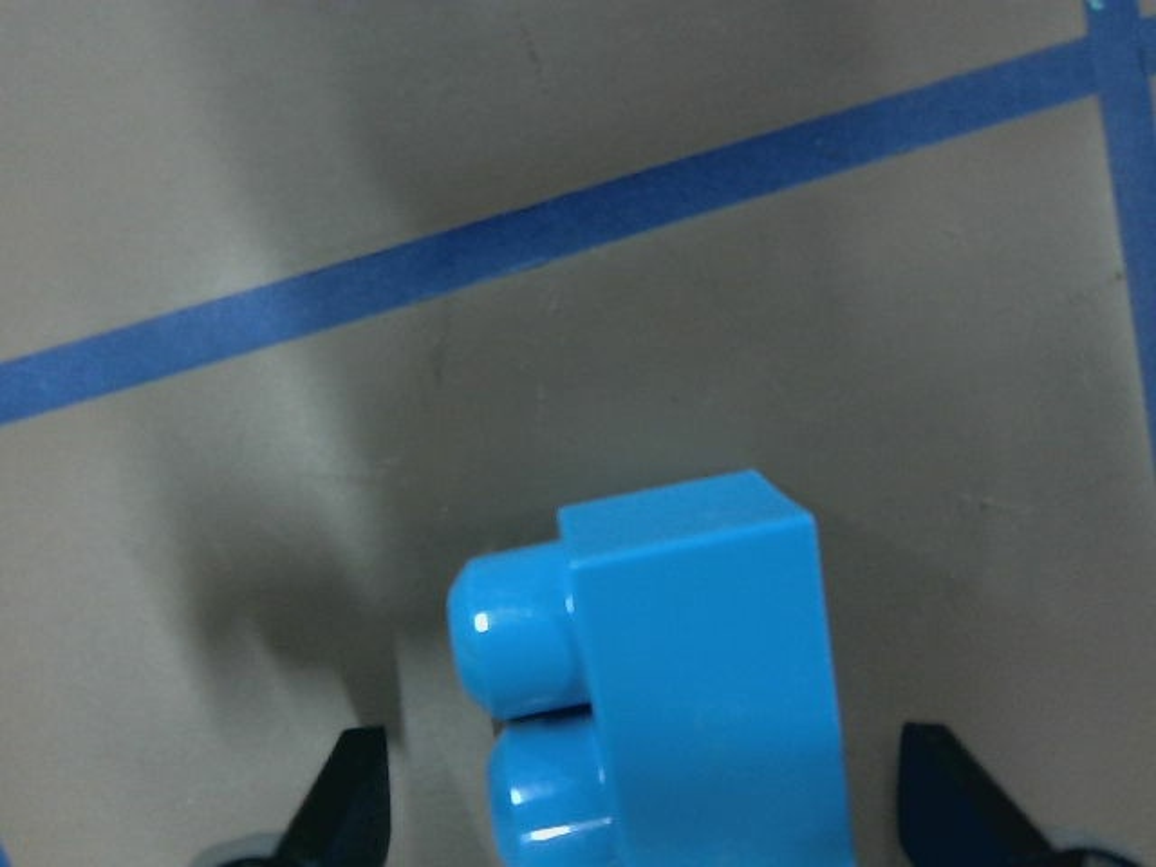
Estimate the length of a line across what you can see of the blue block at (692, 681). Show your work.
Physical size: about 5.5 cm
Edges: (485, 707), (831, 664)
Apparent size = sqrt((831 - 485)^2 + (707 - 664)^2) = 349 px
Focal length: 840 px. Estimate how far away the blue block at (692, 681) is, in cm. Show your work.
Distance from the camera = focal length * physical size / apparent size = 840 * 5.5 / 349 = 13.2 cm
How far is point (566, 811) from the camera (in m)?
0.138
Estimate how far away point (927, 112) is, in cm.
14.7
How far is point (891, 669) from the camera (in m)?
0.167
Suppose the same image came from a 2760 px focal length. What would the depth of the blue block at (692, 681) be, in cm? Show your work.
Distance from the camera = focal length * physical size / apparent size = 2760 * 5.5 / 349 = 43.5 cm
